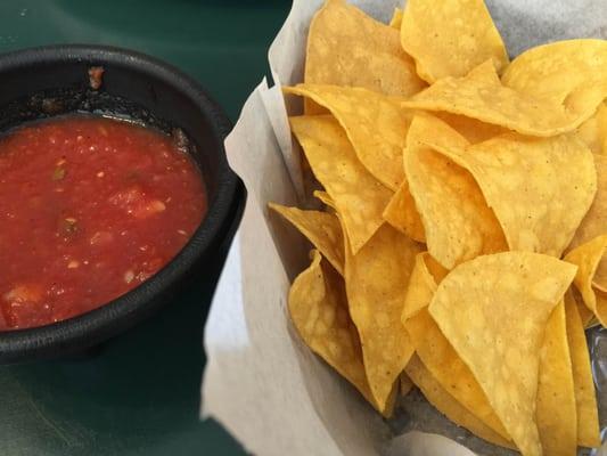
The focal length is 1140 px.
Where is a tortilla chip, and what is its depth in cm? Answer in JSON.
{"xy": [507, 104], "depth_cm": 42.0}
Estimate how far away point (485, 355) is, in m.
0.369
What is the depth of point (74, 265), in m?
0.423
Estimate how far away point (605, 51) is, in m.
0.453
